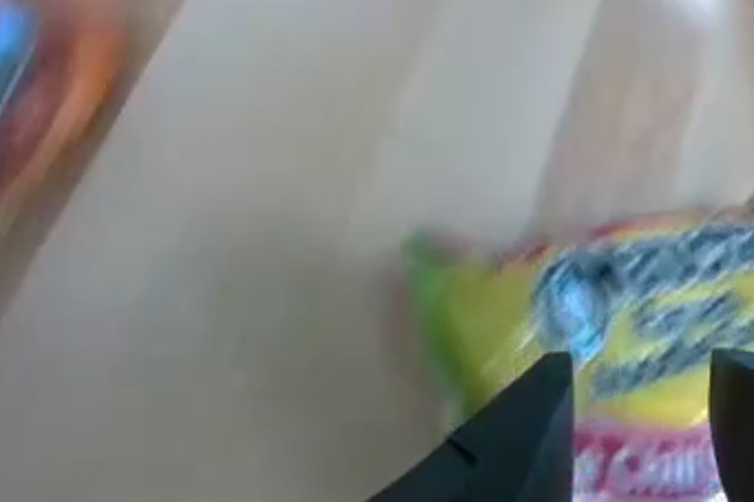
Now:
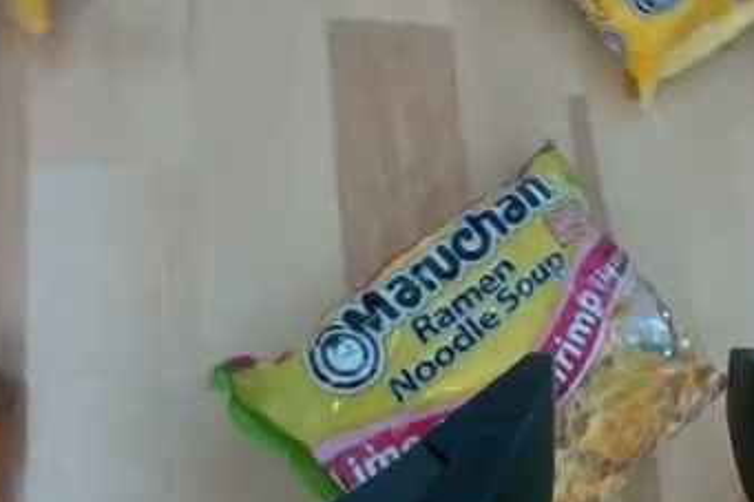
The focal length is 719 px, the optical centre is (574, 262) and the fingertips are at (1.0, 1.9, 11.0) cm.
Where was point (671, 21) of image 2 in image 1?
out of view
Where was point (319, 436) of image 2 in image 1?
[502, 369]
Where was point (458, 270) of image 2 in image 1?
[689, 278]
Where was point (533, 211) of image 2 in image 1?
out of view
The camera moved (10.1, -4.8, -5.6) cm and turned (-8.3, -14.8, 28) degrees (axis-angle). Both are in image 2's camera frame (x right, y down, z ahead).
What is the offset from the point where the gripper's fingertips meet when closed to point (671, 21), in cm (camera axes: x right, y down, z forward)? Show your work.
Match in image 1: out of view, so can't triangulate
Depth by eye ≈ 28.0 cm
Right of the camera = (x − centre x) × depth / focal length = (671 − 574) × 28.0 / 719 = 3.8 cm
Down from the camera = (y − centre y) × depth / focal length = (21 − 262) × 28.0 / 719 = -9.4 cm
From the fingertips = (right, down, depth) − fingertips = (3.8, -9.4, 28.0) − (1.0, 1.9, 11.0) = (2.8, -11.3, 17.0) cm
Would the fingertips close on that exact spot? no
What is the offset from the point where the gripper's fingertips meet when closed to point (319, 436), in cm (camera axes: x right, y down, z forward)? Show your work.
Match in image 1: (502, 369)
Lens distortion: small
Without the rotation = (502, 369) rotated by (8.3, 14.8, -28) degrees = (716, 245)
Parallax in x = 716 − 319 = 397 px
Pixels from centre = 716 − 574 = 142 px
Depth = (focal length × move right − pixels from centre × move ahead) / parallax = (719 × 10.1 − 142 × (-5.6)) / 397 = (7261.9 − (-795.2)) / 397 = 8057.1 / 397 = 20.3 cm
Right of the camera = (x − centre x) × depth / focal length = (319 − 574) × 20.3 / 719 = -7.2 cm
Down from the camera = (y − centre y) × depth / focal length = (436 − 262) × 20.3 / 719 = 4.9 cm
From the fingertips = (right, down, depth) − fingertips = (-7.2, 4.9, 20.3) − (1.0, 1.9, 11.0) = (-8.2, 3.0, 9.3) cm
Would the fingertips close on that exact spot? no
